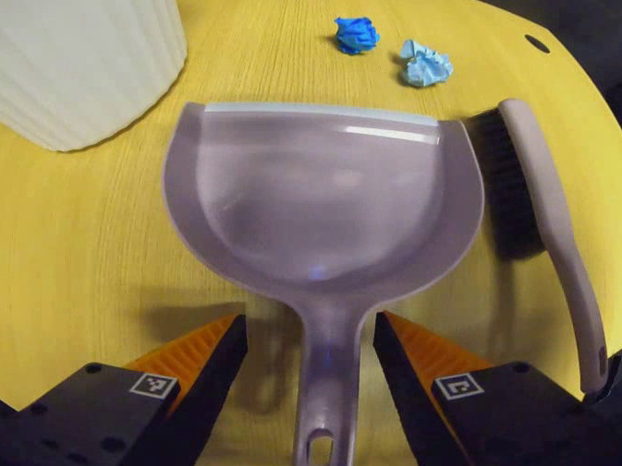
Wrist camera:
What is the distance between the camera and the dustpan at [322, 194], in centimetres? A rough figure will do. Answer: 18 cm
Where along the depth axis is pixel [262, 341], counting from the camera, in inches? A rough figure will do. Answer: 6 in
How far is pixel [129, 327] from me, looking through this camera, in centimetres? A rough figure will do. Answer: 16 cm
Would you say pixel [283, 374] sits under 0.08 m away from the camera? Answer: Nope
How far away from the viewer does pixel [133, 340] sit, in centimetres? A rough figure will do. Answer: 16 cm
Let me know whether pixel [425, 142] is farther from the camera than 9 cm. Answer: Yep
